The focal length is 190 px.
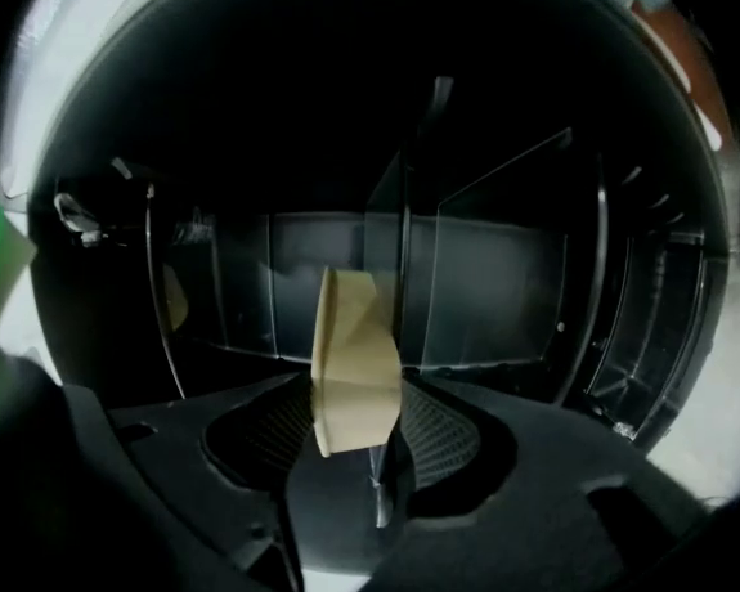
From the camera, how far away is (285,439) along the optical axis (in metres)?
0.073

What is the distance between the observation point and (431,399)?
0.074m

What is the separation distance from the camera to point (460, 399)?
6.6cm

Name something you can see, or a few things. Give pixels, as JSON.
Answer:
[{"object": "pale beige container", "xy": [354, 359]}]

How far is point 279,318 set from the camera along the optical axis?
32.6 centimetres

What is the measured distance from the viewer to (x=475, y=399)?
0.065 metres

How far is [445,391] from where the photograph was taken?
2.89 inches

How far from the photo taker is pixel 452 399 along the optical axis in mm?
68
